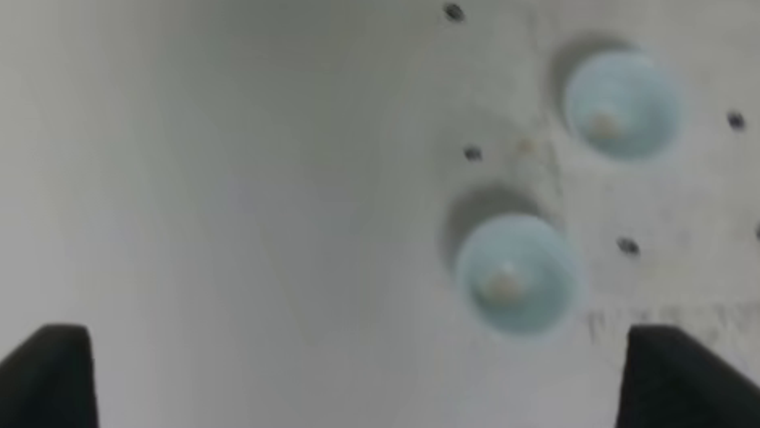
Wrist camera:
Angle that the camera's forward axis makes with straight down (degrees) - 10 degrees
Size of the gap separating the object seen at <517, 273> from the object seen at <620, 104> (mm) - 52 mm
